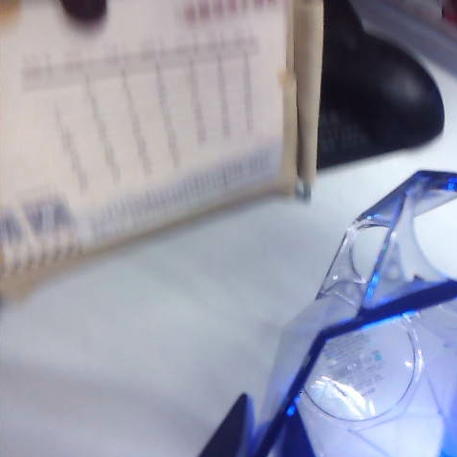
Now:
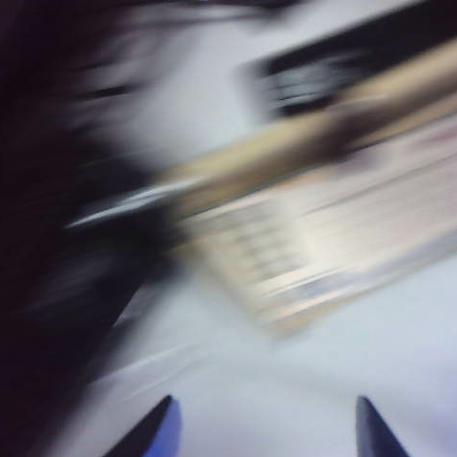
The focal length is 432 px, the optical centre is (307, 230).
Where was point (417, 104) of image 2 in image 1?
out of view
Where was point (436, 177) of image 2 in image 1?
[204, 75]
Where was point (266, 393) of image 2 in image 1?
out of view
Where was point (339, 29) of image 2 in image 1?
out of view
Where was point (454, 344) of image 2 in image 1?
[231, 305]
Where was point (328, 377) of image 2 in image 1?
[63, 351]
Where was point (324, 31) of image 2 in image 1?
out of view
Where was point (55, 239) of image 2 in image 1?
out of view
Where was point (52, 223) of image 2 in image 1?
out of view
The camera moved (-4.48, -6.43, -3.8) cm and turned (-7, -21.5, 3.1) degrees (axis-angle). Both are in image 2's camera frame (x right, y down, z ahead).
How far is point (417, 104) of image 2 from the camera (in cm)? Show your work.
In image 1: out of view, so can't triangulate
Depth ≈ 19.7 cm
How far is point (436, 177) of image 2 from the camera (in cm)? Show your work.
In image 1: (204, 75)
Lens distortion: small
Without the rotation = (204, 75) rotated by (7, 21.5, -3.1) degrees = (357, 18)
Parallax in y = 18 - 177 = -159 px
Pixels from centre = 18 - 230 = -212 px
Depth = (focal length × move down - pixels from centre × move ahead) / parallax = (432 × (-6.43) - (-212) × (-3.8)) / (-159) = (-2777.76 - 805.6) / (-159) = -3583.36 / (-159) = 22.5 cm
